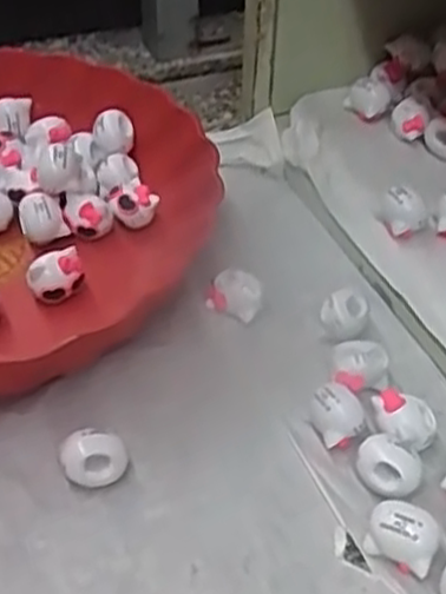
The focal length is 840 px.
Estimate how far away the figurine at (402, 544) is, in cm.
30.6
